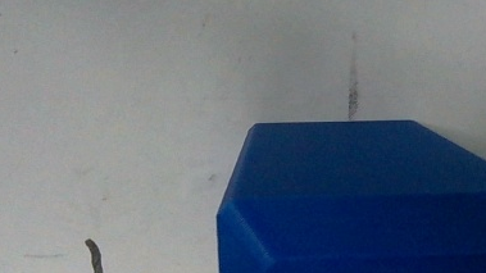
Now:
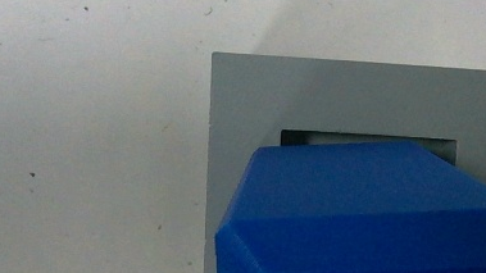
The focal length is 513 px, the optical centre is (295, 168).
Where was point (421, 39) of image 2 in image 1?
out of view
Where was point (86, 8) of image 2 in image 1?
out of view
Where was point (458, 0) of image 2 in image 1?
out of view
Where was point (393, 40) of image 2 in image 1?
out of view
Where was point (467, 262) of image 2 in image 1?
on the gripper
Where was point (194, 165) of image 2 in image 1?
out of view
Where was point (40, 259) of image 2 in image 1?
out of view
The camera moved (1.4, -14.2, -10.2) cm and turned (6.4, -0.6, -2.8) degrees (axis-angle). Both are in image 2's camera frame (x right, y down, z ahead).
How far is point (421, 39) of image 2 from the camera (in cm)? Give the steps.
In image 1: out of view, so can't triangulate
Depth by eye ≈ 21.6 cm
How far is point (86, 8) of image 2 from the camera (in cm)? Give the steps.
In image 1: out of view, so can't triangulate
Depth by eye ≈ 20.8 cm
